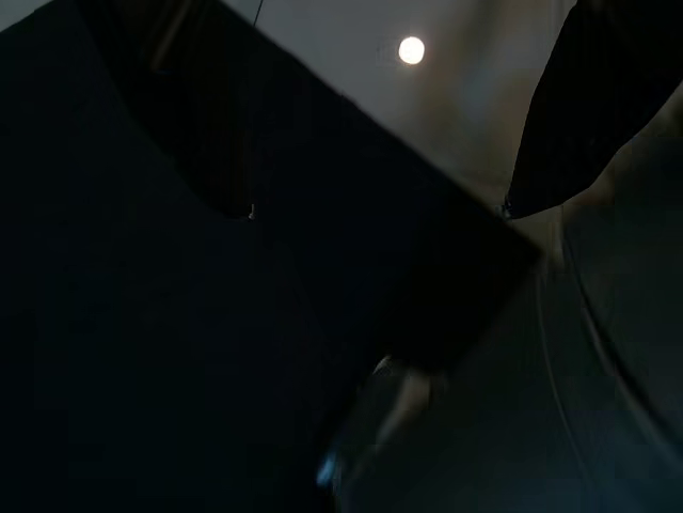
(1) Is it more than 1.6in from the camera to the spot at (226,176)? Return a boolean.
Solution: True
